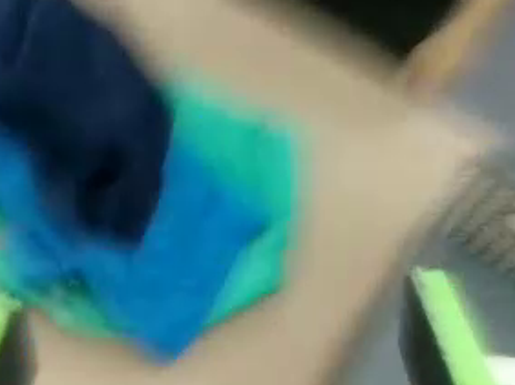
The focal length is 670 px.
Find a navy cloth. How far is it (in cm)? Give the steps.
Position in the image: (19, 61)
Edges: (14, 136), (108, 29)
Size in the image = √((108 − 14)² + (136 − 29)²) = 142 px
Physical size ≈ 10.3 cm
Distance from the camera = focal length × physical size ÷ size in the image = 670 × 10.3 ÷ 142 = 48.6 cm
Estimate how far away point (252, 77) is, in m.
0.629
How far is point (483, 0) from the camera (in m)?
0.753
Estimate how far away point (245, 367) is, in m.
0.495
